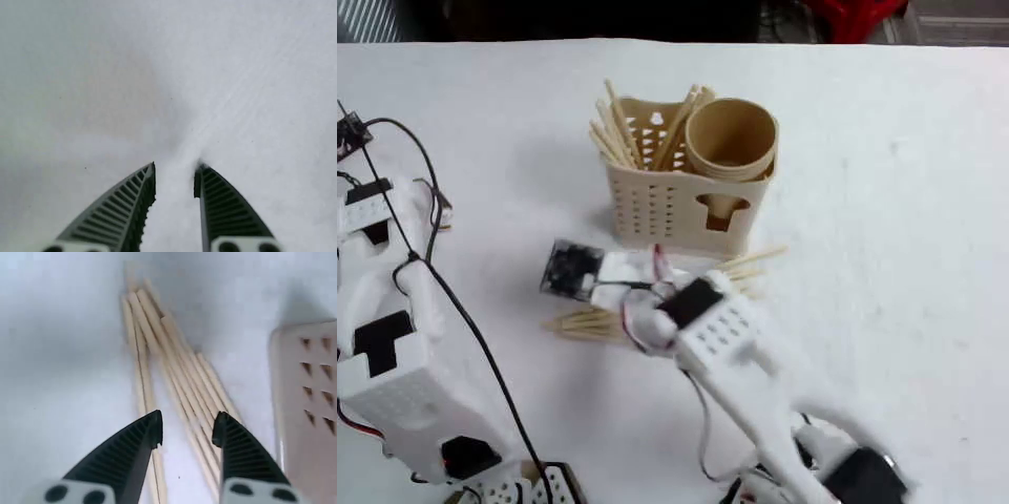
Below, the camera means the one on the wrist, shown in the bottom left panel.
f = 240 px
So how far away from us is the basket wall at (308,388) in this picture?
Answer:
6.1 inches.
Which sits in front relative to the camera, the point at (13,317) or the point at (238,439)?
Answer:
The point at (238,439).
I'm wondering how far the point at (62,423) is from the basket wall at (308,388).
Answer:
6.5 inches.
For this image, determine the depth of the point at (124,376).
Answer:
6.6 inches.
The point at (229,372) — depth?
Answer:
7.2 inches.
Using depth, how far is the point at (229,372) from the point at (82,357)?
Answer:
4.2 inches.
